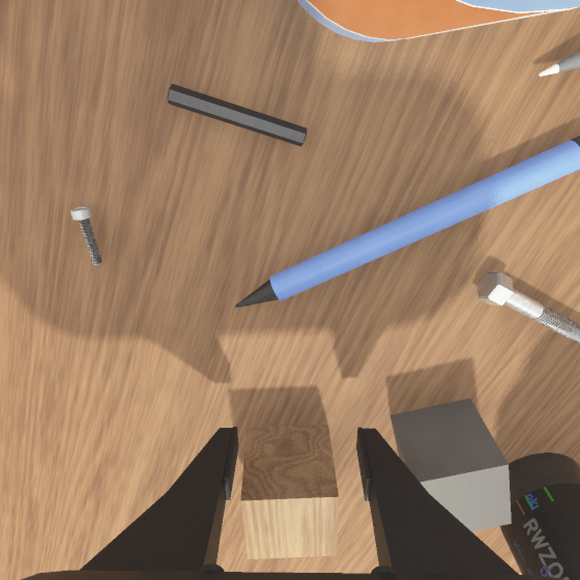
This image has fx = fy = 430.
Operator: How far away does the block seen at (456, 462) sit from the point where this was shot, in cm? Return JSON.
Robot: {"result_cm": 14.6}
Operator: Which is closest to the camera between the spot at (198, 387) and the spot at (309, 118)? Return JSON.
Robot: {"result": "spot at (309, 118)"}
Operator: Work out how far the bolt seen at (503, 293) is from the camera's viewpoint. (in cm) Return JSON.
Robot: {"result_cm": 13.6}
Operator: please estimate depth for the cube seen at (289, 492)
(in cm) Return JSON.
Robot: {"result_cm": 14.6}
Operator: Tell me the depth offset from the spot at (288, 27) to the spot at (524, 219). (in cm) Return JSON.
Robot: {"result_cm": 2.5}
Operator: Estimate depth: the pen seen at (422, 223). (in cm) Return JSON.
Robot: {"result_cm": 12.6}
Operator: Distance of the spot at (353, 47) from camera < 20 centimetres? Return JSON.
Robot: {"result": true}
